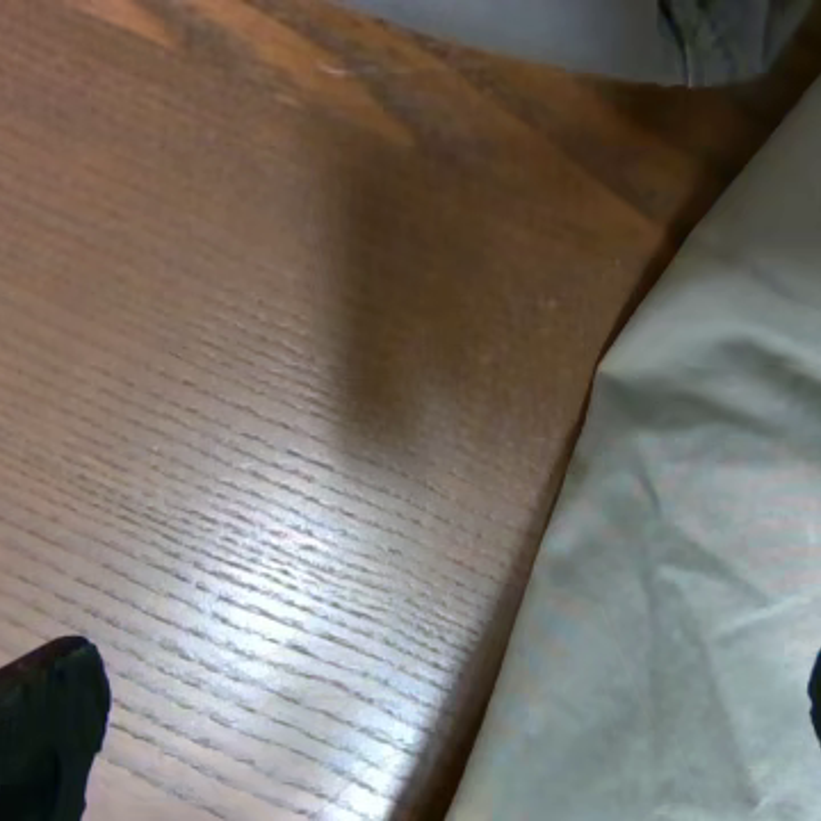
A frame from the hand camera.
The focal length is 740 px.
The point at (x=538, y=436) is 0 cm above the tabletop.
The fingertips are 9 cm off the tabletop.
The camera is 18 cm above the tabletop.
